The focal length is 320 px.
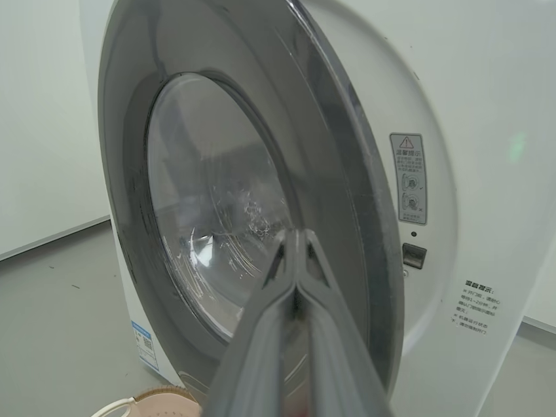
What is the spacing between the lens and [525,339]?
82.9cm

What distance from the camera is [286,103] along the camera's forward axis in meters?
0.17

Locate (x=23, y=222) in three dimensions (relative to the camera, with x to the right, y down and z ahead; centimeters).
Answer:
(-77.0, 4.4, 97.3)

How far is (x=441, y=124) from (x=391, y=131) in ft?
0.13

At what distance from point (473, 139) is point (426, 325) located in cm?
17.0

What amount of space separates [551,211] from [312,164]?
0.17 metres

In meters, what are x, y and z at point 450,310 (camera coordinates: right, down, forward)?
(0.142, 0.084, 0.263)

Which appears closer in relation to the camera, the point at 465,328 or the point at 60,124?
the point at 465,328

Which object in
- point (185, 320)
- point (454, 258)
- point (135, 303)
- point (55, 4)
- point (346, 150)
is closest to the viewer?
point (346, 150)

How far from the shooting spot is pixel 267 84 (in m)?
0.17

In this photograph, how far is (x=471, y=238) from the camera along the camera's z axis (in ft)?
0.77

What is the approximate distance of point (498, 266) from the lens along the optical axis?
0.23m

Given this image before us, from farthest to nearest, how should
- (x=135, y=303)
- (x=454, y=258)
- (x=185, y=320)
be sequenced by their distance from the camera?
(x=135, y=303) → (x=185, y=320) → (x=454, y=258)

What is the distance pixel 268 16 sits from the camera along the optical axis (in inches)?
6.08

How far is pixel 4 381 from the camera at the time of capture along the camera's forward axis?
24.97 inches

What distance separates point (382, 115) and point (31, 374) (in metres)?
0.82

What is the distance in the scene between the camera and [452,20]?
7.87 inches

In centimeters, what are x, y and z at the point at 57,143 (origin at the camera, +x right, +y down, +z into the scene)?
(-67.9, -20.0, 99.1)

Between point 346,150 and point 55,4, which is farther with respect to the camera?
point 55,4

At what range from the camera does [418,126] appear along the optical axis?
247 millimetres

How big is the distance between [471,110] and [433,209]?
82 mm

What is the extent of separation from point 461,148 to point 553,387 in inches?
32.43

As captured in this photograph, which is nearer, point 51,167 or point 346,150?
point 346,150
